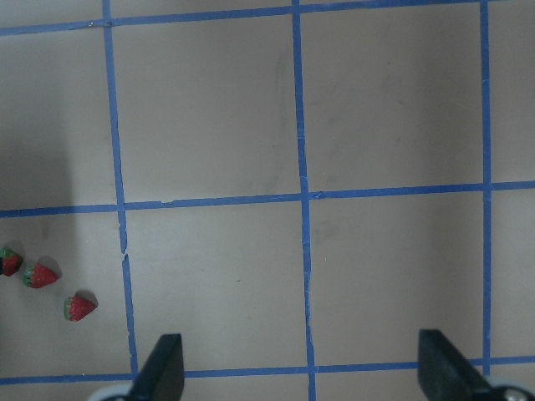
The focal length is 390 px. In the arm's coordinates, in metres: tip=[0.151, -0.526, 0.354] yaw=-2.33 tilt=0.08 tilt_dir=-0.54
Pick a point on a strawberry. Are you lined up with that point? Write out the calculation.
Strawberry: at (77, 308)
Spot straight below the gripper: (285, 238)
Offset right in the image ≈ -0.275 m
Offset up in the image ≈ -0.085 m
Image right, in the arm's axes = (cos(yaw), sin(yaw)) = (cos(-2.33), sin(-2.33)) = (-0.688, -0.725)
Image up, in the arm's axes = (-sin(yaw), cos(yaw)) = (0.725, -0.688)
Move = offset right × image right + offset up × image up = -0.275 × (-0.688, -0.725) + (-0.085) × (0.725, -0.688) = (0.128, 0.258) m
Target = tip + move = (0.151, -0.526) + (0.128, 0.258) = (0.279, -0.268) m
Length of the move = √(0.128² + 0.258²) = 0.288 m
Lined up (within 0.02 m)? 0.288 ≥ 0.02, so no
